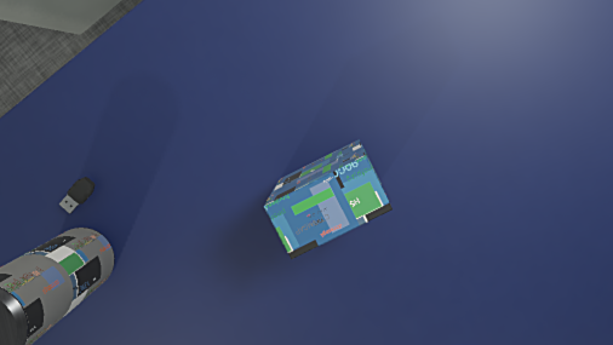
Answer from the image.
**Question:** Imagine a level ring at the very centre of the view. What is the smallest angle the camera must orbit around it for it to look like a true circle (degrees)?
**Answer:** 10°.

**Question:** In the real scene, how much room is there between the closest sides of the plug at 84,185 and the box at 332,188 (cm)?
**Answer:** 15.3 centimeters.

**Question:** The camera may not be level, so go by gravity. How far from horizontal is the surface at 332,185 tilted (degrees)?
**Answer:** 0°.

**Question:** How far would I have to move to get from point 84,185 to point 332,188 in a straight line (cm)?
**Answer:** 22.5 centimeters.

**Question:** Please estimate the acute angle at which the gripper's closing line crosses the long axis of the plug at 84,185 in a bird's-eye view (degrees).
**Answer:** 48°.

